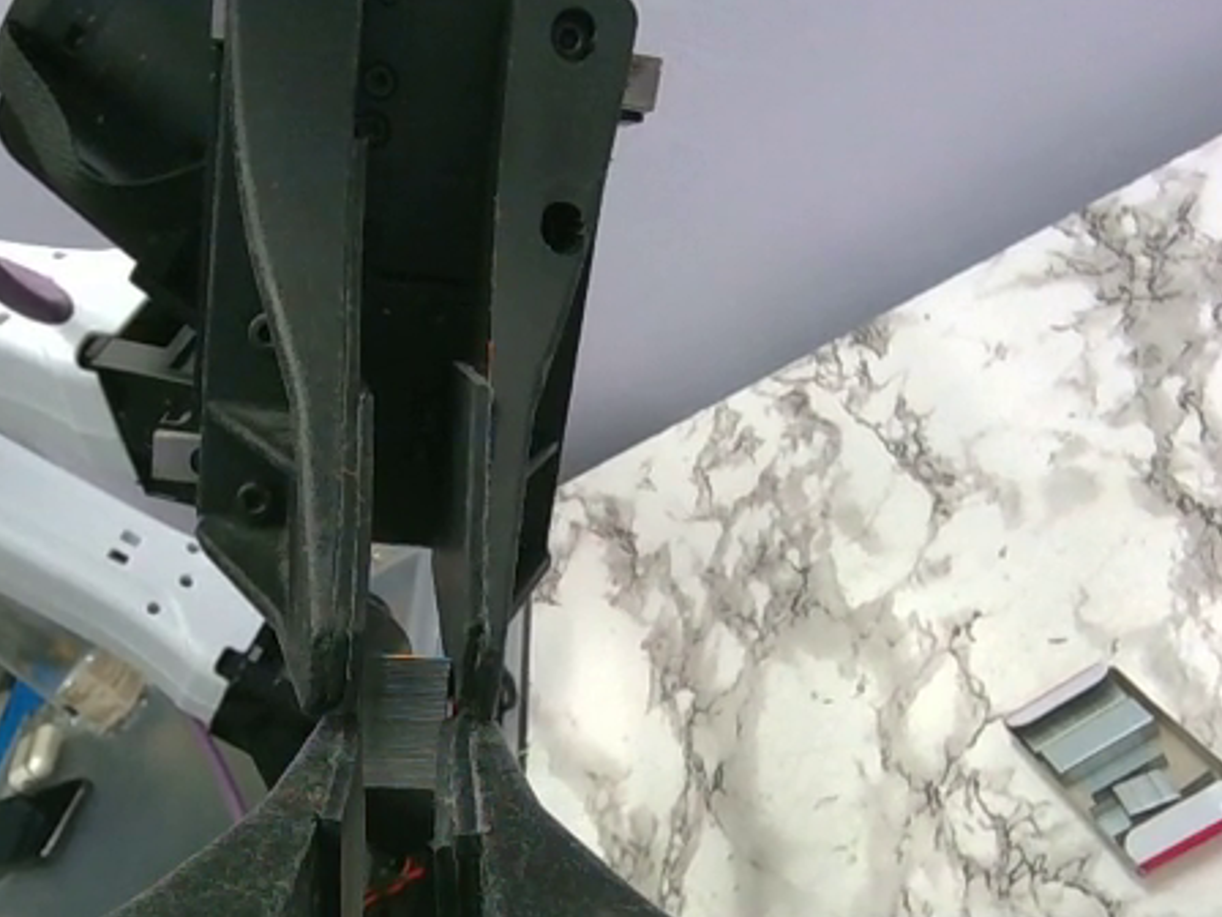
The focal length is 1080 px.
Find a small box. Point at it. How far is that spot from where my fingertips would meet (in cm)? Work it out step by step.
Where the fingertips would meet: at (408, 732), depth ≈ 14.9 cm
Small box: at (1157, 798), depth ≈ 33.1 cm
Ahead = object depth - fingertip depth = 33.1 - 14.9 = 18.2 cm
Right of the fingertips ≈ 22.5 cm
Down from the fingertips ≈ 4.4 cm
Distance = sqrt(ahead^2 + right^2 + down^2) = sqrt(18.2^2 + 22.5^2 + 4.4^2) = 29.3 cm
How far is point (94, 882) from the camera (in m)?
0.731
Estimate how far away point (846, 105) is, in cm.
57.7
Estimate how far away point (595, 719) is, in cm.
53.0
